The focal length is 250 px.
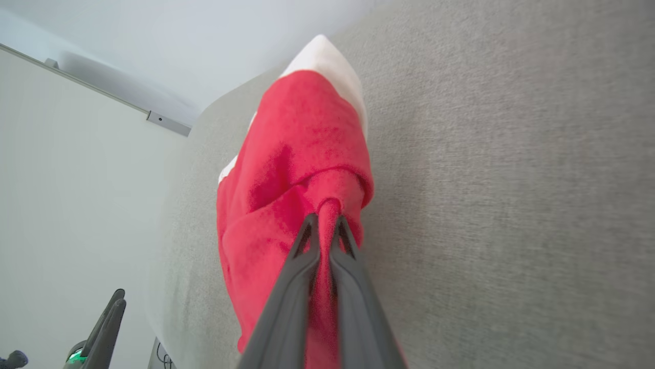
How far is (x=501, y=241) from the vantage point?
12.3 centimetres

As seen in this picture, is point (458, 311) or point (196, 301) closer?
point (458, 311)

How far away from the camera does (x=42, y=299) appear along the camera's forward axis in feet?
2.437

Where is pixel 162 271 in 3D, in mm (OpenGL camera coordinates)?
(-273, -148, -420)

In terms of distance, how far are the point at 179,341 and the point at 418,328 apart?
0.319 metres

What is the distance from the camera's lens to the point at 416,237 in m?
0.149

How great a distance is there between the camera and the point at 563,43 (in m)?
0.136

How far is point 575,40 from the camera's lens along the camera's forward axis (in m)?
0.132

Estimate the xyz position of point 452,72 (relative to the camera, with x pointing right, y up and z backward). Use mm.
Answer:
(88, 77, -175)

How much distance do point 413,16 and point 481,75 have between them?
0.110 meters

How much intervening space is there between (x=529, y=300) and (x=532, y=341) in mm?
17

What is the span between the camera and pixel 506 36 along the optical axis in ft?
0.523

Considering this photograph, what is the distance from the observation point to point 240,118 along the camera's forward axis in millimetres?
395

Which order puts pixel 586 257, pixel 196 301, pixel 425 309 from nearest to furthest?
pixel 586 257, pixel 425 309, pixel 196 301

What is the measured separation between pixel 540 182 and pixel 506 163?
18 mm

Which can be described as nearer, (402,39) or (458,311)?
(458,311)

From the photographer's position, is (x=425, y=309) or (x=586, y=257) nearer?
(x=586, y=257)

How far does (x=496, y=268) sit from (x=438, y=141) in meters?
0.079

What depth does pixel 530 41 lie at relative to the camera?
5.85 inches

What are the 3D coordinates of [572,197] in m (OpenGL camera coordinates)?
(0.112, -0.006, -0.111)

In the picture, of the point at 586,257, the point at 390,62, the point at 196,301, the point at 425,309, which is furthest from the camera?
the point at 196,301

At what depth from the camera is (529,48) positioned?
147mm

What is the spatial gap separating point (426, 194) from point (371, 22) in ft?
0.690
